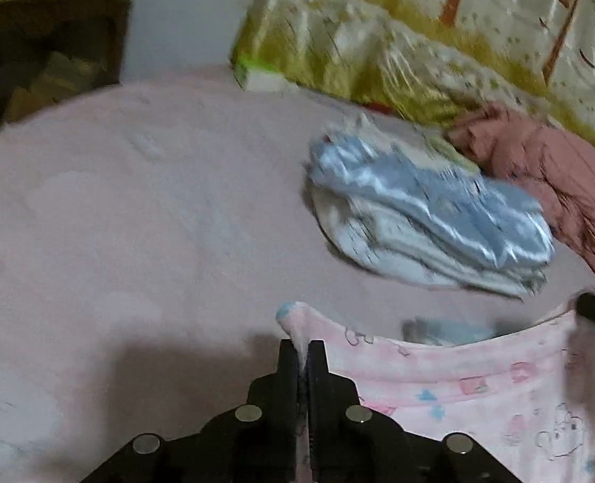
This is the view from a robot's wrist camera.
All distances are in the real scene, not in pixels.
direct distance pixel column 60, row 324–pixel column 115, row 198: 13.4 centimetres
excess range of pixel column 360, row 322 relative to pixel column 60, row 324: 8.4 centimetres
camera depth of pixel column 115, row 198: 24.5 centimetres
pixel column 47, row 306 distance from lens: 14.7 centimetres
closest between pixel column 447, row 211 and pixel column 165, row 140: pixel column 447, row 211
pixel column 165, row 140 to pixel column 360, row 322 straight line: 30.7 centimetres
